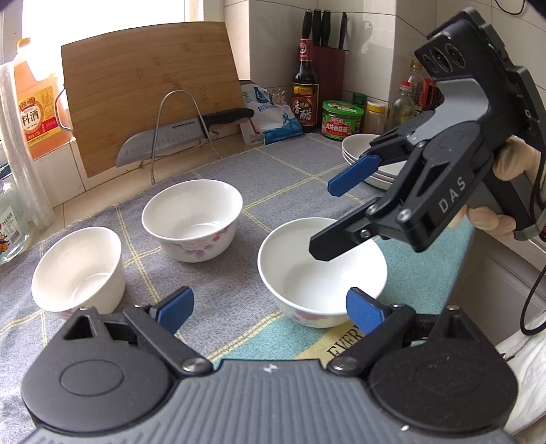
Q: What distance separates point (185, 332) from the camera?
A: Estimated at 8.2 in.
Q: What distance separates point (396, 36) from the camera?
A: Estimated at 17.7 in.
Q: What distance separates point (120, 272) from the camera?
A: Estimated at 8.3 in.
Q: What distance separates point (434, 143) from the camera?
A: Estimated at 4.9 in.
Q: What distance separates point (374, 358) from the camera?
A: Estimated at 2.4 in.
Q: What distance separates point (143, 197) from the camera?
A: Estimated at 14.8 in.
